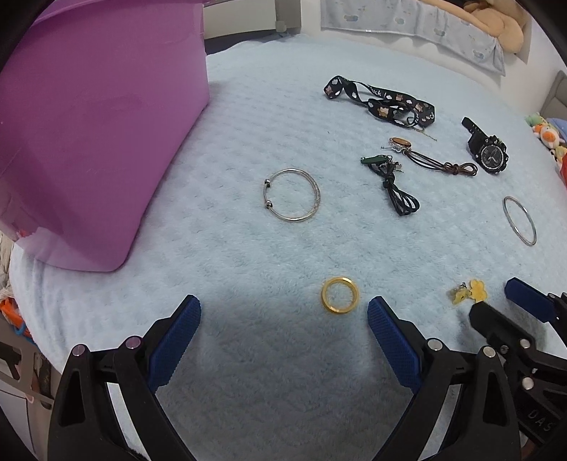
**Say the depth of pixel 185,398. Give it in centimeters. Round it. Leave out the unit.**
9

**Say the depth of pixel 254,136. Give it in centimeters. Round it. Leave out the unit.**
22

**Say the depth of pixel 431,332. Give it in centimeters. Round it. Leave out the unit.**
10

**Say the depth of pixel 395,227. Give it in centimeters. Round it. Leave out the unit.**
14

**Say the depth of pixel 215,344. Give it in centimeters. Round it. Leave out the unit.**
11

